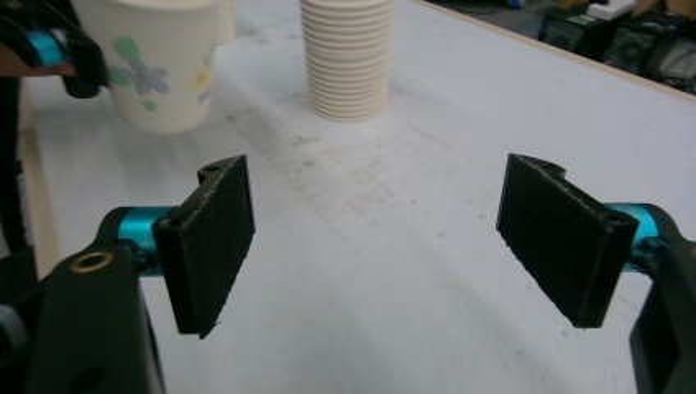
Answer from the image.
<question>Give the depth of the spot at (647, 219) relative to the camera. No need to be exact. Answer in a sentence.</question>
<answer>It's roughly 80 millimeters from the lens.</answer>
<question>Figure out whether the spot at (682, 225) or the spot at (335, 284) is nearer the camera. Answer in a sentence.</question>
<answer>The spot at (335, 284) is nearer.</answer>
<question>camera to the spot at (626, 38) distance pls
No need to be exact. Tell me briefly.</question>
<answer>Roughly 1344 millimeters.</answer>
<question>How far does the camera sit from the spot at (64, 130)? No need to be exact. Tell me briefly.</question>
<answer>Estimated at 302 millimeters.</answer>
